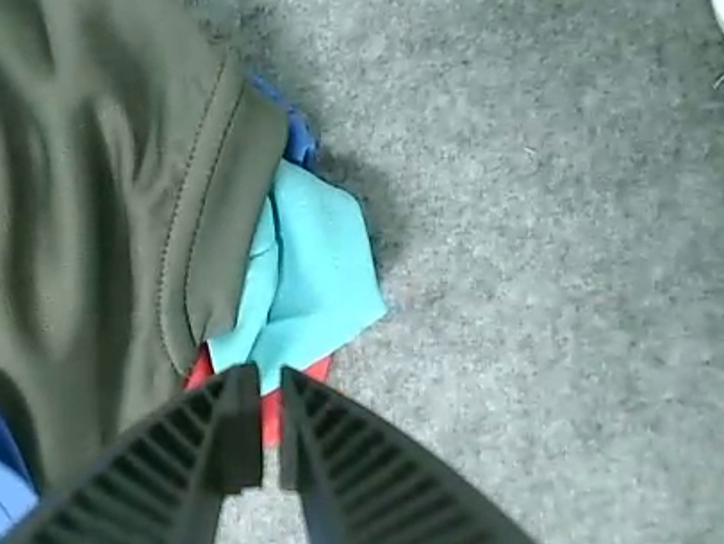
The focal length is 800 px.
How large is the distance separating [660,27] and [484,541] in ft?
0.654

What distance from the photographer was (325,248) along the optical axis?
22.9 cm

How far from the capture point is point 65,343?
0.198 metres

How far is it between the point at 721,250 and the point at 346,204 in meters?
0.115

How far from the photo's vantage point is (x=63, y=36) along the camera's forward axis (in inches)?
7.77

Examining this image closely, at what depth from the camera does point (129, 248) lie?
0.210 m

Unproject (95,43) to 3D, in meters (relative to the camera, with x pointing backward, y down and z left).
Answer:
(-0.199, -0.058, 0.068)

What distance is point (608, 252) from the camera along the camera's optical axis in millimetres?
254

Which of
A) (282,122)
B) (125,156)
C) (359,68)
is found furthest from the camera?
(359,68)

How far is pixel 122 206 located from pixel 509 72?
125 mm

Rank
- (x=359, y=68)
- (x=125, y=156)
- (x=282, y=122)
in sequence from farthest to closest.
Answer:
(x=359, y=68)
(x=282, y=122)
(x=125, y=156)

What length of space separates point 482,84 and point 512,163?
26 mm

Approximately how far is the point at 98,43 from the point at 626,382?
185mm

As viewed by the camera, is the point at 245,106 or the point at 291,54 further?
the point at 291,54

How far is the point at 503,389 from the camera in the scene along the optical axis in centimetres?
26.2

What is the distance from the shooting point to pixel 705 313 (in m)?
0.254

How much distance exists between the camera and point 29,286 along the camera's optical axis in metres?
0.191

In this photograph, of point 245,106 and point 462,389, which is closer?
point 245,106

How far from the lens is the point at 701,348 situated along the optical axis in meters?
0.256

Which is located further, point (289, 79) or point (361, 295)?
point (289, 79)

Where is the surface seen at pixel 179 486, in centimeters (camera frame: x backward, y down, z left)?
(-10.1, 2.7, 2.3)

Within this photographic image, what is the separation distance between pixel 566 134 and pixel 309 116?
0.261 ft

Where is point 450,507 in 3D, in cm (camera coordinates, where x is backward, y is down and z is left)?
(-9.7, 2.8, -1.0)
